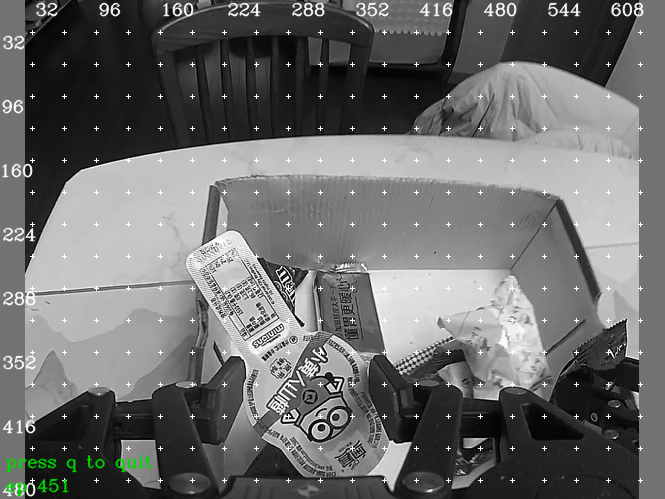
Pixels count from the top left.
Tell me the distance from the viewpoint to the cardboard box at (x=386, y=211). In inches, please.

12.1 in

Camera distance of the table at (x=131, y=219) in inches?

14.9 in

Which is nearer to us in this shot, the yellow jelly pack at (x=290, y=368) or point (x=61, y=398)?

The yellow jelly pack at (x=290, y=368)

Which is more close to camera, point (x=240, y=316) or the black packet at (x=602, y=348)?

Point (x=240, y=316)

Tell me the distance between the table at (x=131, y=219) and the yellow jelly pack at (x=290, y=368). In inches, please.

12.3 in

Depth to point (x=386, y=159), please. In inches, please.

18.3 in

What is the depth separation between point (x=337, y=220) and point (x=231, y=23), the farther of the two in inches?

15.4 in

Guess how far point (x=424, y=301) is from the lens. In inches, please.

13.9 in

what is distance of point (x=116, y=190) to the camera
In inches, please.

15.9 in

